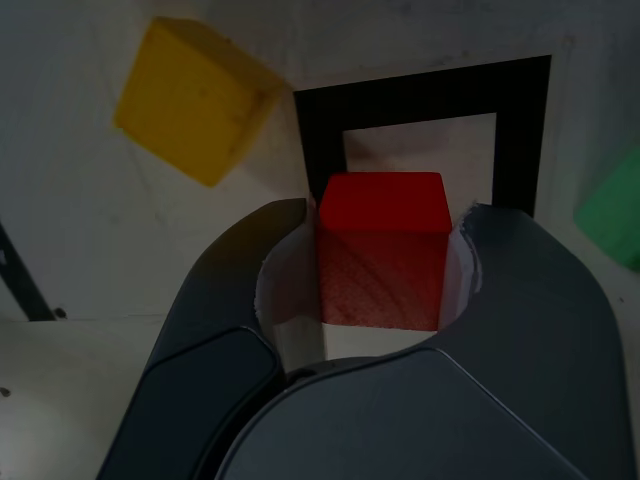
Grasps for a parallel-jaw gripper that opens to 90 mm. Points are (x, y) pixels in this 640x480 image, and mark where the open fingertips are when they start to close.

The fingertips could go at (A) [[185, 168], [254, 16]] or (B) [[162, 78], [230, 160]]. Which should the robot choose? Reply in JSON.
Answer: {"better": "A", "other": "too_narrow"}

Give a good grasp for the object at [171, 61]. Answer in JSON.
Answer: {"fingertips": [[185, 180], [274, 11]]}

